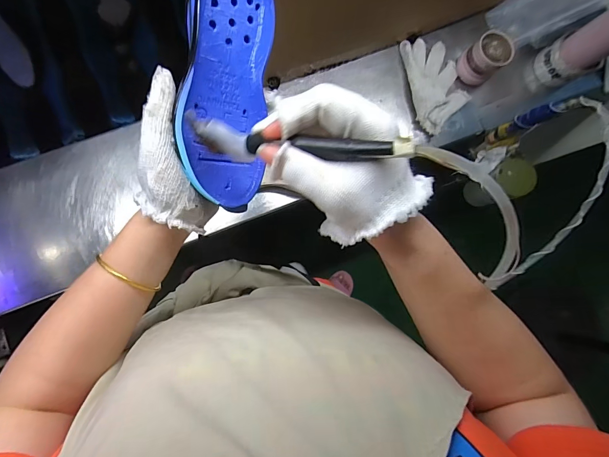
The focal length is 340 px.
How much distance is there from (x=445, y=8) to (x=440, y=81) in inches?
5.49

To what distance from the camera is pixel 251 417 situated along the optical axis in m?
0.19

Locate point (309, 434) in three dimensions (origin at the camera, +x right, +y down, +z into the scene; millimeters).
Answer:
(2, 111, 186)

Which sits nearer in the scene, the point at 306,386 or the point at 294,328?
the point at 306,386

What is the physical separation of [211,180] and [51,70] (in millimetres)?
601

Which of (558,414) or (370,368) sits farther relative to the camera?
(558,414)

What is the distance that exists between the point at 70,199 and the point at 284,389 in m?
0.55

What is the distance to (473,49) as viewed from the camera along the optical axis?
647mm

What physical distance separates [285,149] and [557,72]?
709 millimetres

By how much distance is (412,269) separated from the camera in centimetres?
25.1

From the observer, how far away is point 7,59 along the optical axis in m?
0.59

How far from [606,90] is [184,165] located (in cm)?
89.7

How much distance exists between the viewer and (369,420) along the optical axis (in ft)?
0.64

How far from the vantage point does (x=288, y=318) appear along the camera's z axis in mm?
274

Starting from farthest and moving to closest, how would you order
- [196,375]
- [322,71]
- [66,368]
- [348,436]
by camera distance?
1. [322,71]
2. [66,368]
3. [196,375]
4. [348,436]

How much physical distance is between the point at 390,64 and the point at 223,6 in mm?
485

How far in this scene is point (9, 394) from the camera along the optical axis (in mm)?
238

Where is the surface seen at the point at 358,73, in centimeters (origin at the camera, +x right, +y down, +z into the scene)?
(10.0, -29.5, 66.1)

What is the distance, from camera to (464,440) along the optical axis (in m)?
0.19

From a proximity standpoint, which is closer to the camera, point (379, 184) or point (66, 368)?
point (379, 184)

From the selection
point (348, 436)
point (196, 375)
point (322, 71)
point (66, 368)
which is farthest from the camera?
point (322, 71)

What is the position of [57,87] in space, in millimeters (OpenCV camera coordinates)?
(-485, -277, 630)

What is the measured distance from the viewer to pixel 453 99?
2.180 ft
